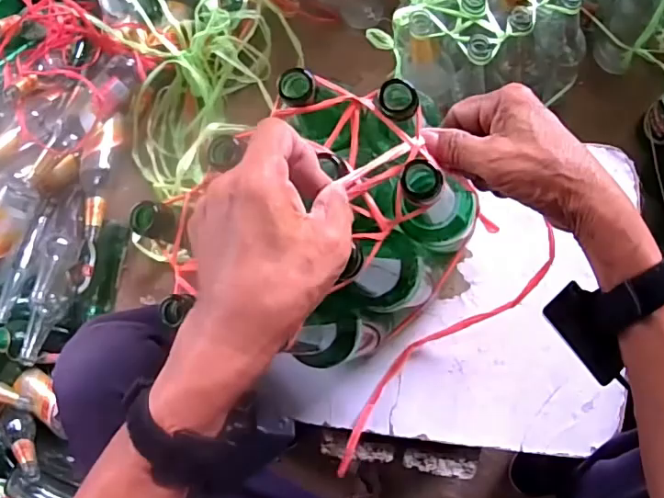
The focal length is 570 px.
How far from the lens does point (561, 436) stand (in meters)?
0.549

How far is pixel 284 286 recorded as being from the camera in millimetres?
277

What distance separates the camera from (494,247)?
590mm

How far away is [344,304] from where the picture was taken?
0.440m

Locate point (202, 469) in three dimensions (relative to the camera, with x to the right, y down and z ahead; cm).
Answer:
(-6.9, 12.0, 28.6)

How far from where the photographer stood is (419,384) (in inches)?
23.12

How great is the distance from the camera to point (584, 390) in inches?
21.71

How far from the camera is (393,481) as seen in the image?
2.579ft

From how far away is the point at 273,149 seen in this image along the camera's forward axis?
294 millimetres

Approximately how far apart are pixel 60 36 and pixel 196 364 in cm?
78.5

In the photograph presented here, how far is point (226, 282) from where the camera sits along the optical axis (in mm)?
279

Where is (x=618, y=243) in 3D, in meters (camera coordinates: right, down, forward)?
(0.169, -0.009, 0.304)

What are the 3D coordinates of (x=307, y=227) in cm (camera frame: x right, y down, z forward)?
(-1.2, -1.1, 28.7)
